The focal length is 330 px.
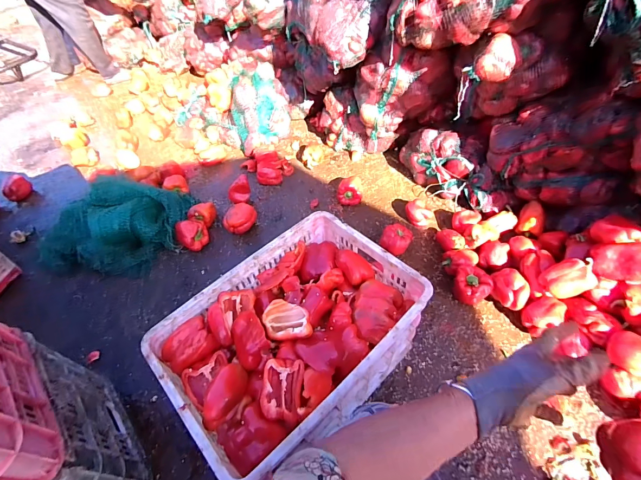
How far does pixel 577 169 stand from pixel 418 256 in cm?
51.8

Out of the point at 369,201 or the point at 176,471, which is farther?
the point at 369,201

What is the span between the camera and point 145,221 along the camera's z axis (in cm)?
110.3

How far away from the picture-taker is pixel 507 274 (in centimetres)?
91.8

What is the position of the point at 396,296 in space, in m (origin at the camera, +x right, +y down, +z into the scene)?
(0.170, 0.126, 0.739)

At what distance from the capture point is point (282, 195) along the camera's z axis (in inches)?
52.50

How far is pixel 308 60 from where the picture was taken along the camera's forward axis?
1409mm

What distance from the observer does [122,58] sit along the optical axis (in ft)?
7.403

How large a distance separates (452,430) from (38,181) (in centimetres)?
191.2

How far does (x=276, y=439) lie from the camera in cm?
56.8

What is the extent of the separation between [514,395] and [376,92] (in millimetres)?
1067

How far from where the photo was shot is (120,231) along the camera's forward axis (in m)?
1.074

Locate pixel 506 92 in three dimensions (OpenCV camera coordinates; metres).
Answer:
(0.521, -0.413, 0.930)

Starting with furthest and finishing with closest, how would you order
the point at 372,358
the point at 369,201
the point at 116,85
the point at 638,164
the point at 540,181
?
the point at 116,85 > the point at 369,201 > the point at 540,181 > the point at 638,164 > the point at 372,358

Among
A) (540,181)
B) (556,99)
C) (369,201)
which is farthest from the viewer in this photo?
(369,201)

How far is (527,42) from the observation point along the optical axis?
2.692 ft

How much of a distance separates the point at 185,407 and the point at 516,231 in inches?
41.72

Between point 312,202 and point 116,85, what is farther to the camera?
point 116,85

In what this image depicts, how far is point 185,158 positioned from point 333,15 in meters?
0.890

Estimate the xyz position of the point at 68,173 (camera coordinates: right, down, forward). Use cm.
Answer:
(-121.2, -32.0, 159.5)

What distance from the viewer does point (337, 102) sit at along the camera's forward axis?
1.399 meters

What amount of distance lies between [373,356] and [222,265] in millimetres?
690
